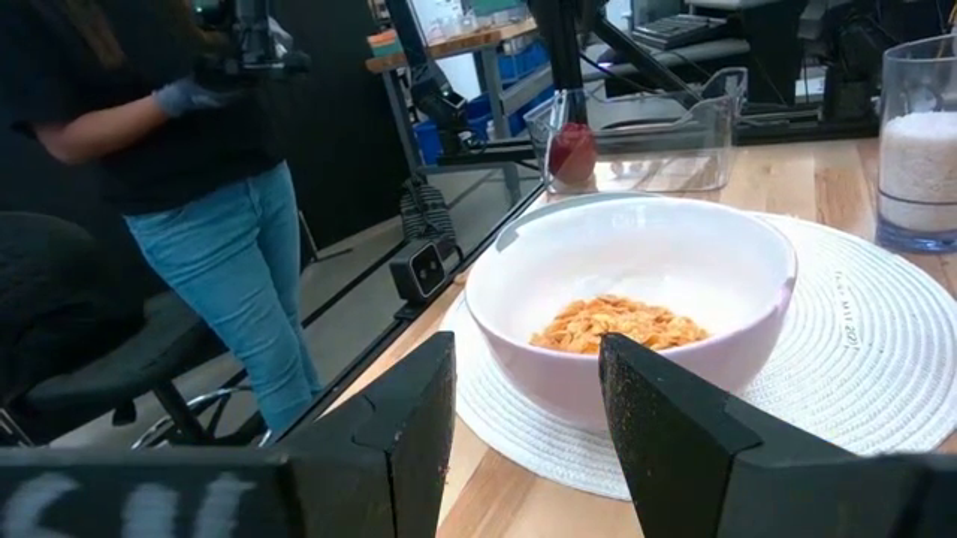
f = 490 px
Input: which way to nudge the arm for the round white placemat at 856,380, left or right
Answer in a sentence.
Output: Relative to the gripper, the round white placemat at 856,380 is on the right.
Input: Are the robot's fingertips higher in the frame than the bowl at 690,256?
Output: No.
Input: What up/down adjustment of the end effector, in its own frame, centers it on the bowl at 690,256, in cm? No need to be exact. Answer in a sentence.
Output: The up/down offset of the bowl at 690,256 from the tool axis, in the end effector's frame, is 5 centimeters down.
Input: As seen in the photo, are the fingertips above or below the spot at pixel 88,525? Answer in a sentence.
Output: In the photo, the fingertips are above the spot at pixel 88,525.
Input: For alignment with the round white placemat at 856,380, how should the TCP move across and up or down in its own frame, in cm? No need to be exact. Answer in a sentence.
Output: The in-plane displacement from the gripper axis to the round white placemat at 856,380 amounts to 21 centimeters right and 10 centimeters down.
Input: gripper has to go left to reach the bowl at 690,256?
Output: No.
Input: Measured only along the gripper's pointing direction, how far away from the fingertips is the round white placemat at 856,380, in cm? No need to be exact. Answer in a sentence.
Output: Along the tool axis, the round white placemat at 856,380 sits beyond the tool tip by 15 centimeters.
